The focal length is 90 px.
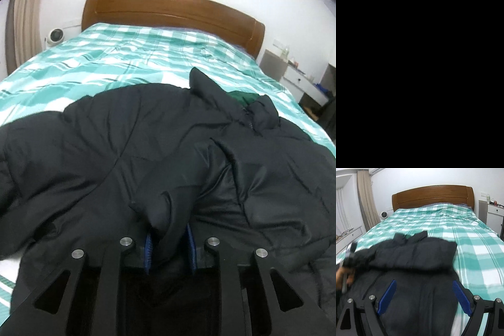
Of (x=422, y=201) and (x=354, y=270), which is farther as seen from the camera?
(x=422, y=201)

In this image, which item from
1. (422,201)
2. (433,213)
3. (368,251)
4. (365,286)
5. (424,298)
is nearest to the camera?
(424,298)

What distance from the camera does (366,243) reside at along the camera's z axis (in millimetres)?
645

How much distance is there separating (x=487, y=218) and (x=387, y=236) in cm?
163.7

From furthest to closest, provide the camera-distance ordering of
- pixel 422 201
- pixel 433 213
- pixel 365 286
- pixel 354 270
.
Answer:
1. pixel 422 201
2. pixel 433 213
3. pixel 354 270
4. pixel 365 286

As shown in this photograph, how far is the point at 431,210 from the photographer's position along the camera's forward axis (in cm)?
130.9

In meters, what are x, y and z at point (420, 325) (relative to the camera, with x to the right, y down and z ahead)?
(-0.002, 0.153, 0.127)

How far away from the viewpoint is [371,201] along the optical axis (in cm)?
177.8

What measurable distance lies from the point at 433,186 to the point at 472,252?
1690 mm

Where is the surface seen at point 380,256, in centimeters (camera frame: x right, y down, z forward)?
(-17.7, 2.0, 34.7)

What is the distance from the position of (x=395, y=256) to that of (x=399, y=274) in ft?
0.29

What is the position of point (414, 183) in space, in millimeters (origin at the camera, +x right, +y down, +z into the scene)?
(-142, -1523, 1428)

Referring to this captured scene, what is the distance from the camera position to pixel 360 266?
12.10 inches

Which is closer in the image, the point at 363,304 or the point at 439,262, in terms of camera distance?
the point at 363,304

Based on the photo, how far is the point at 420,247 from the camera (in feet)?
1.19

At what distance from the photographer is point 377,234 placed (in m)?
0.80

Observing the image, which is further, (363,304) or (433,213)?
(433,213)

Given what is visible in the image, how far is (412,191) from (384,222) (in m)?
0.95

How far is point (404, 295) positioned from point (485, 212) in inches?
69.53

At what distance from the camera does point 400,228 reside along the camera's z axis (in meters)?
0.81

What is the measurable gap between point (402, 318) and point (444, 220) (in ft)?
3.12

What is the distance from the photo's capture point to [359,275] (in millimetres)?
292

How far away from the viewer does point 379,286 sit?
0.754 ft
